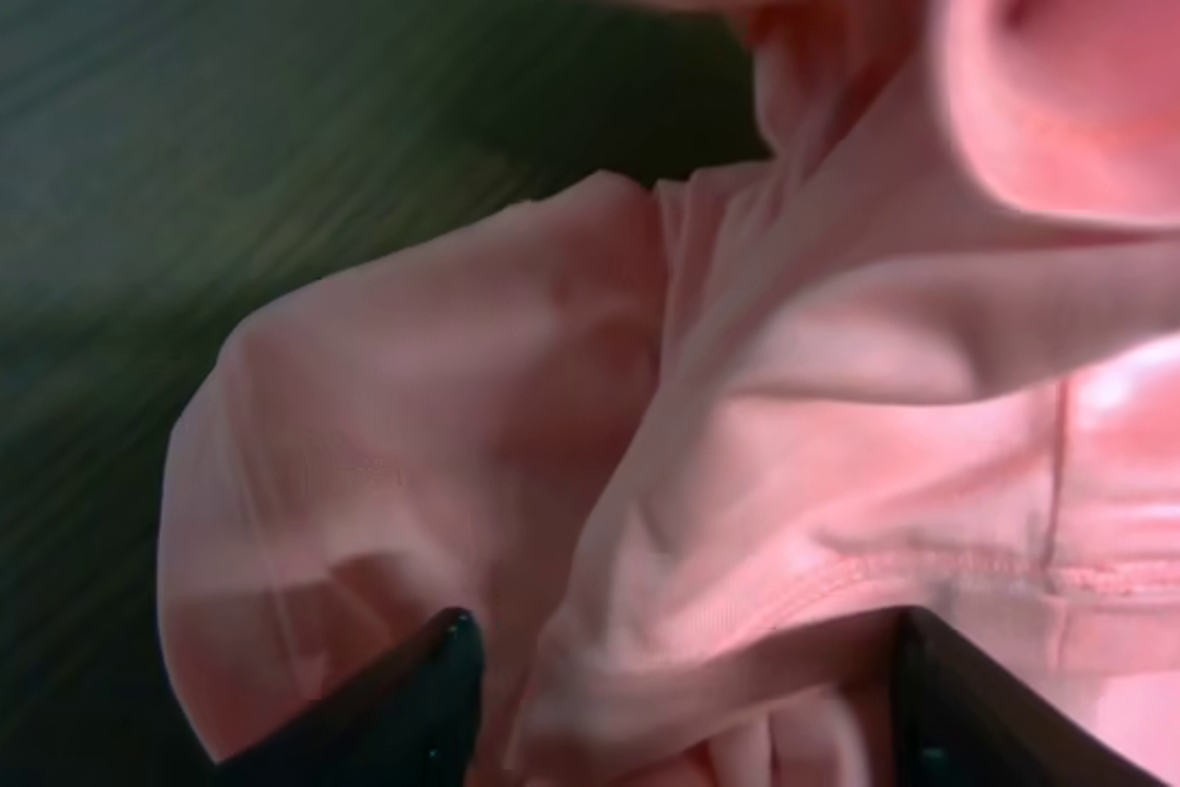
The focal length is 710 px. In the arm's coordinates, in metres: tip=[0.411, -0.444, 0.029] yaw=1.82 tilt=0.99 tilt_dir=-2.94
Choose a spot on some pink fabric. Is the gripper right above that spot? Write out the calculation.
Pink fabric: at (929, 363)
Spot straight below the gripper: (669, 648)
Gap right in the image ≈ 0.032 m
Gap up in the image ≈ 0.031 m
Image right, in the arm's axes = (cos(yaw), sin(yaw)) = (cos(1.82), sin(1.82)) = (-0.247, 0.969)
Image up, in the arm's axes = (-sin(yaw), cos(yaw)) = (-0.969, -0.247)
Move = gap right × image right + gap up × image up = 0.032 × (-0.247, 0.969) + 0.031 × (-0.969, -0.247) = (-0.038, 0.023) m
New position = tip + move = (0.411, -0.444) + (-0.038, 0.023) = (0.373, -0.421) m
Distance to move = √((-0.038)² + 0.023²) = 0.044 m
Lined up (within 0.02 m)? 0.044 ≥ 0.02, so no
